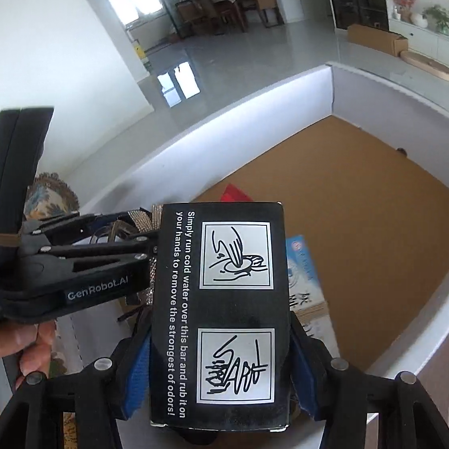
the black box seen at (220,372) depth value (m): 0.110
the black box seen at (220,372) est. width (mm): 66
